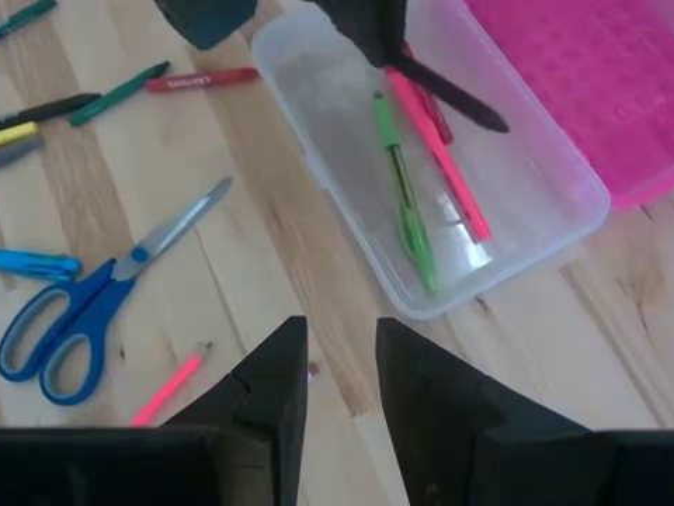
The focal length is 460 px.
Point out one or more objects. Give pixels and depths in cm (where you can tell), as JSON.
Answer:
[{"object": "red crayon", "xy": [184, 82], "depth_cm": 32.7}, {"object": "dark green pen", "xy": [114, 92], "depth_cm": 32.7}, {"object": "thin dark pen", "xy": [468, 107]}]

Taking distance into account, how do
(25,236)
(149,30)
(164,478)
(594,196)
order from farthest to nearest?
(149,30)
(25,236)
(594,196)
(164,478)

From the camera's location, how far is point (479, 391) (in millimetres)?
71

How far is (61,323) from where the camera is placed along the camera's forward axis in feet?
0.93

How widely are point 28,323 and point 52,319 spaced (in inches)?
0.69

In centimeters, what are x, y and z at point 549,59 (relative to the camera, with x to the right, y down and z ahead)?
(14.3, -13.1, 32.1)

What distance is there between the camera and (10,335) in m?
0.28

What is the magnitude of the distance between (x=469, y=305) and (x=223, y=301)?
0.511 feet

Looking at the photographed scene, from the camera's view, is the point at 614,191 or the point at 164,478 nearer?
the point at 164,478

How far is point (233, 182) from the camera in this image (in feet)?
1.03

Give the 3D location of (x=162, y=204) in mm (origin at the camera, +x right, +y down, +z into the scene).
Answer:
(-123, -34, 311)

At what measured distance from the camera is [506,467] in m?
0.05

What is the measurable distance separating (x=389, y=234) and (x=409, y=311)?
60 millimetres

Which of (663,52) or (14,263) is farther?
(663,52)

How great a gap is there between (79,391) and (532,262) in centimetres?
28.8

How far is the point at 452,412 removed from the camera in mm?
67

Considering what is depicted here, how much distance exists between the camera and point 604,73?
1.040 ft

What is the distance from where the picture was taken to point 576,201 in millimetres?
280
